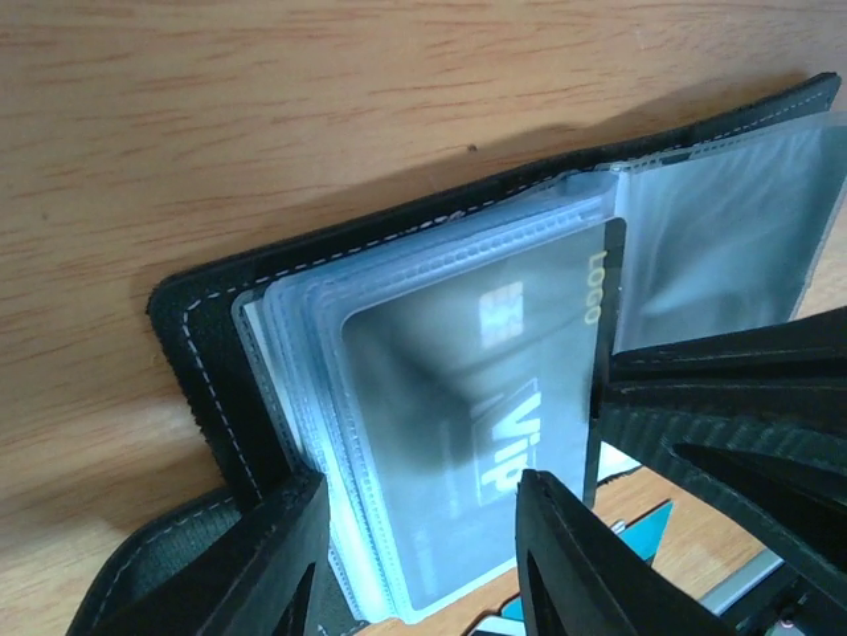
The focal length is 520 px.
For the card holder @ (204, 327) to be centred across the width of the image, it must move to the right.
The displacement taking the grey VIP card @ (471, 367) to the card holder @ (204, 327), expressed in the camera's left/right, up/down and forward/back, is 4 centimetres left, 1 centimetre up and 2 centimetres back.
